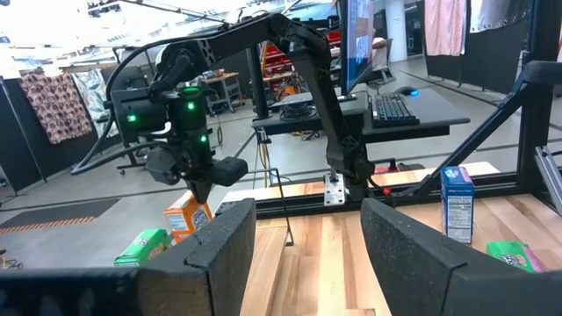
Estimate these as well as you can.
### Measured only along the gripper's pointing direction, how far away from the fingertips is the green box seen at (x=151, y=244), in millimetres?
~253mm

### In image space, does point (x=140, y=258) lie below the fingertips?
Yes

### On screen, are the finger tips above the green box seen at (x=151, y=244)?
Yes

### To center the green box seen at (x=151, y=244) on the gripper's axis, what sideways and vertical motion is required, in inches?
Left by 8.1in, down by 8.0in

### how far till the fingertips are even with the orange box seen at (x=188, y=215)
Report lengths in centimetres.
~34.6cm

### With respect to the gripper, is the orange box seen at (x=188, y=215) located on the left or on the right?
Left

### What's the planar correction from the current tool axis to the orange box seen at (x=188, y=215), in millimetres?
Left by 181mm, down by 210mm

